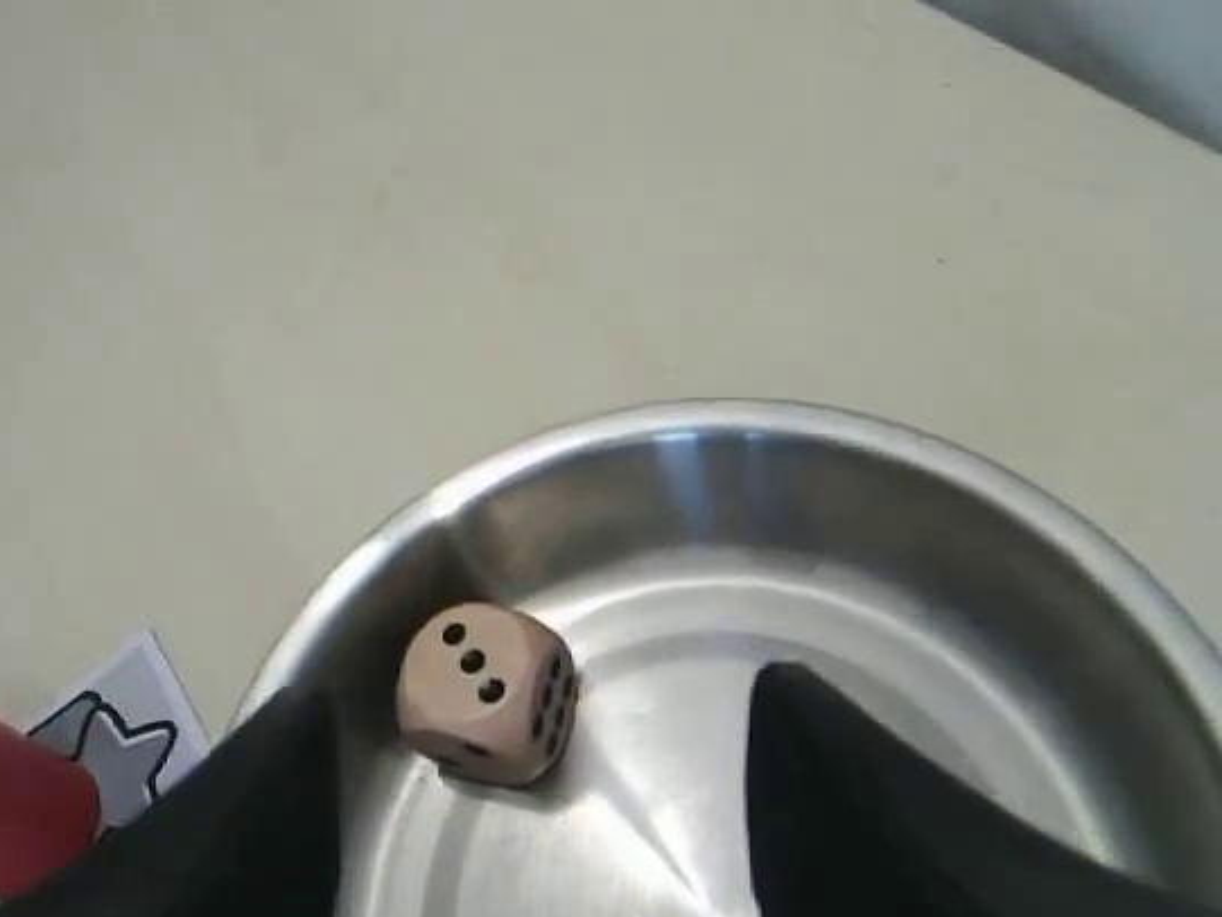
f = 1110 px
(1) From where this photo was taken, how far away is the die at (486, 676)?
Solution: Around 8.8 inches.
(2) I'm curious how wide the die at (486, 676) is.
Solution: Around 1.6 inches.
